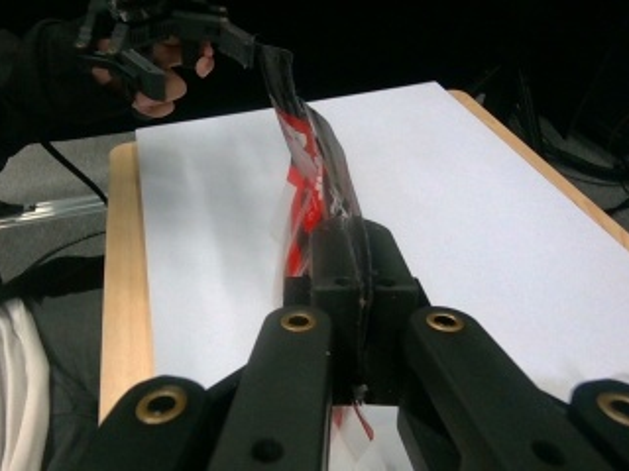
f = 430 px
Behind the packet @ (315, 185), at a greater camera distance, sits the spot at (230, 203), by 389 millimeters.
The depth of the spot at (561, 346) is 388 millimeters.
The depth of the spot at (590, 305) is 420 millimeters.
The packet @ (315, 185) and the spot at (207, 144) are 510 millimeters apart.
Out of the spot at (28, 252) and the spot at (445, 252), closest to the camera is the spot at (445, 252).
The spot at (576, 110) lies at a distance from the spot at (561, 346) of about 1655 millimeters.
